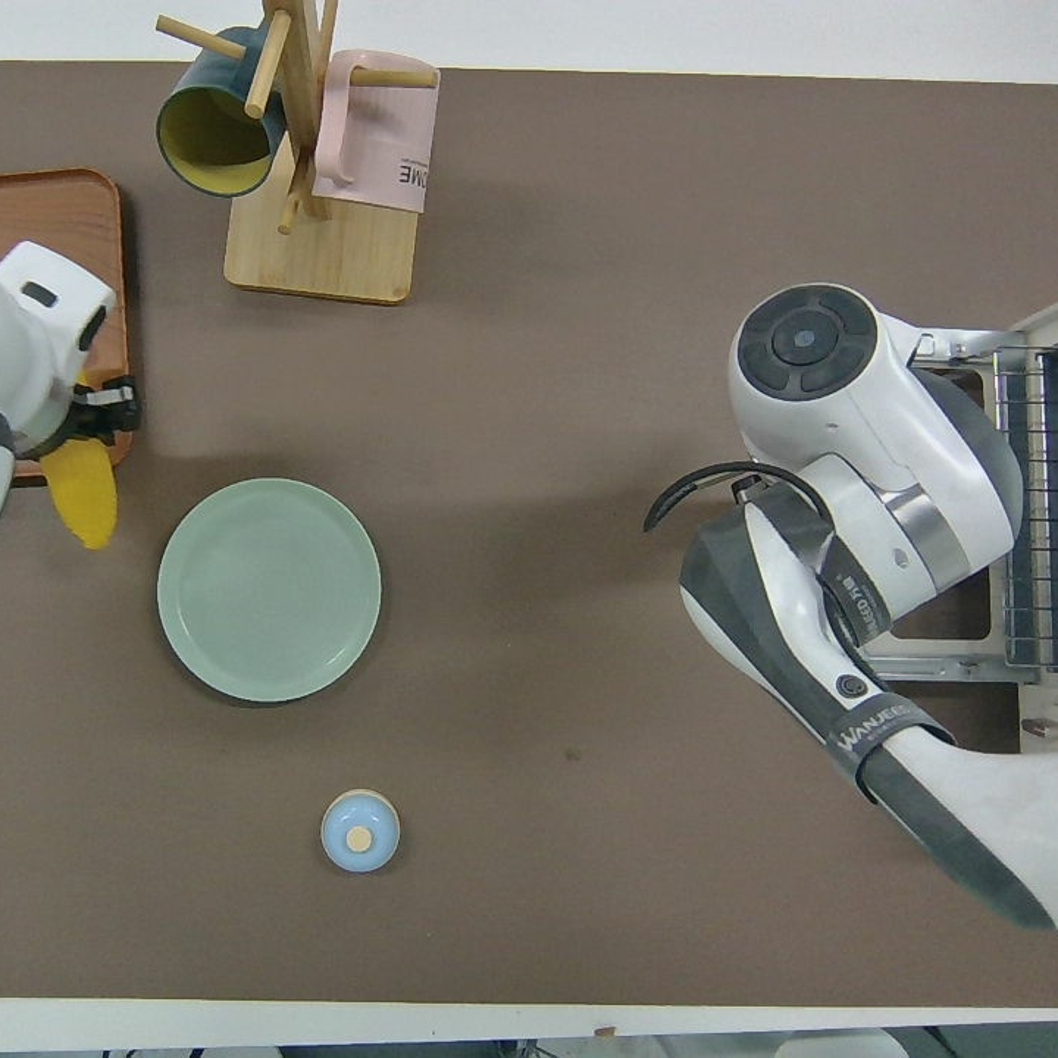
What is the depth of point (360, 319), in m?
0.87
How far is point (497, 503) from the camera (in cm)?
85.3
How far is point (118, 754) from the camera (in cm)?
84.0
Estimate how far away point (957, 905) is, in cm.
82.5
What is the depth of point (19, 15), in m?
0.89
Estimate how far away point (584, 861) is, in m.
0.83
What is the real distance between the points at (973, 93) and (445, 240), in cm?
48.4
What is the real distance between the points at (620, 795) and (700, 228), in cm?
49.2
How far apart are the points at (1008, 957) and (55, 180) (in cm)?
102.9
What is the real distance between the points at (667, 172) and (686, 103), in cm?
6.4
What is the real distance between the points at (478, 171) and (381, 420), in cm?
23.8
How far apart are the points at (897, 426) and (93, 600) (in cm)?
61.9
